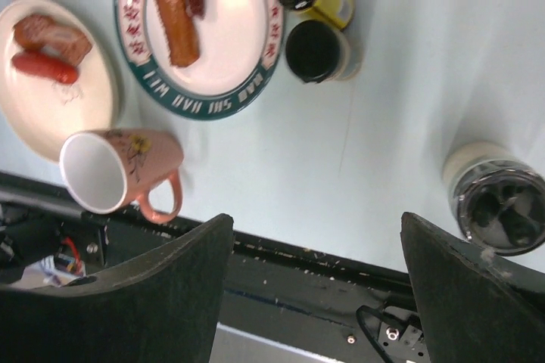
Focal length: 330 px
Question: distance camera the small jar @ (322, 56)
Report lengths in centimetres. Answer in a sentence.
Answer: From the viewpoint of this photo, the small jar @ (322, 56) is 22.2 centimetres away.

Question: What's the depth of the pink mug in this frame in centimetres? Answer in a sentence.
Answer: The distance from the camera to the pink mug is 31.4 centimetres.

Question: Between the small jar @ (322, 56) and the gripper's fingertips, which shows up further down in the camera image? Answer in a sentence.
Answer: In the camera image, the gripper's fingertips appear further down.

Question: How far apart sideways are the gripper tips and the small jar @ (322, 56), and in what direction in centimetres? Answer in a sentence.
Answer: The lateral offset of the small jar @ (322, 56) from the gripper fingertips is 0.4 centimetres to the right.

